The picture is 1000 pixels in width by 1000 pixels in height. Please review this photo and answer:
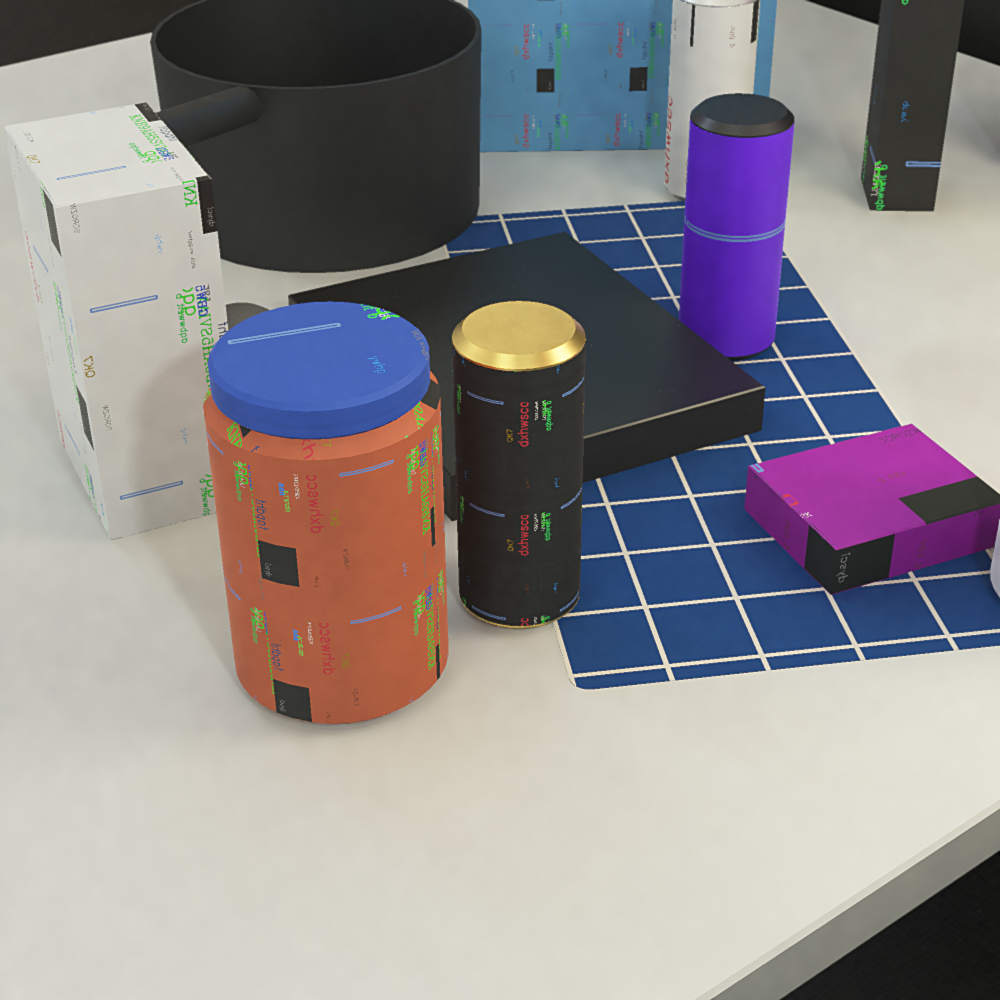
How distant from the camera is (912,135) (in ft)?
3.453

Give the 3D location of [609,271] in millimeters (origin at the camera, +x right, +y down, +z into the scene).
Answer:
(61, -128, 953)

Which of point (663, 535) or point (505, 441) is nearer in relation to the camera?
point (505, 441)

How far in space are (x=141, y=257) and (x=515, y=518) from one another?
0.195 metres

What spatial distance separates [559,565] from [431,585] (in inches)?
2.79

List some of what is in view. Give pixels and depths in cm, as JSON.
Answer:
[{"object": "box", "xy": [124, 305], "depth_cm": 72.8}, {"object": "jar", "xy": [330, 509], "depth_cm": 61.4}]

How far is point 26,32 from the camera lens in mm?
3800

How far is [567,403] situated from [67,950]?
274 millimetres

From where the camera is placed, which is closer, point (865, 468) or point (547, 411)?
point (547, 411)

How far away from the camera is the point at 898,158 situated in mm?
1061

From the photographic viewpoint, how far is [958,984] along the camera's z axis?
5.096 feet

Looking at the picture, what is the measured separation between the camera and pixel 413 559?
0.644 meters

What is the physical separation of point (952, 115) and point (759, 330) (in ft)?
1.322

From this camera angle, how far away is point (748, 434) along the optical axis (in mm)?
857

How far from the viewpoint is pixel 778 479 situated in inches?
30.55

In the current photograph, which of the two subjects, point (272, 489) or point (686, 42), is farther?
point (686, 42)

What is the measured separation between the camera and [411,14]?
110.6cm

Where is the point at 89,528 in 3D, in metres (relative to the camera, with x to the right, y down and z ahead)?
(-0.192, 0.013, 0.794)
